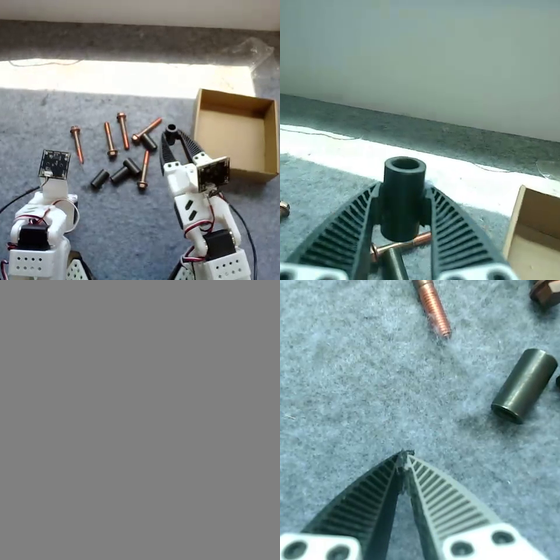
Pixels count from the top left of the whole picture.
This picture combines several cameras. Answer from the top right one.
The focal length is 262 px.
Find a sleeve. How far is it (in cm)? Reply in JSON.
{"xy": [404, 175], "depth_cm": 11.6}
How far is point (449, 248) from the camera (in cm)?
8.6
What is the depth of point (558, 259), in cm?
24.9
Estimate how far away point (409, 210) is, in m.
0.121
